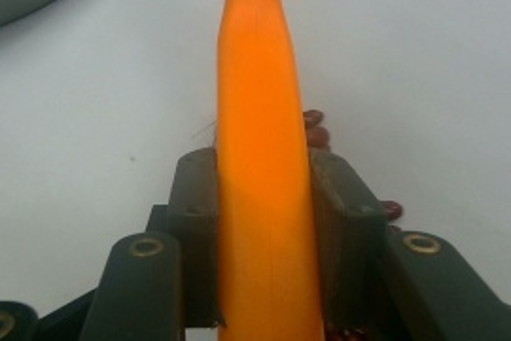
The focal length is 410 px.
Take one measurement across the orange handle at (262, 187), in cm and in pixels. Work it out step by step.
Real size ~ 2.0 cm
Edge pixels: (220, 187), (309, 187)
Apparent size = 309 - 220 = 89 px
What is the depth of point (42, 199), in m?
0.18
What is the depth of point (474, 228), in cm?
14.8
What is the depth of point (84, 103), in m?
0.20
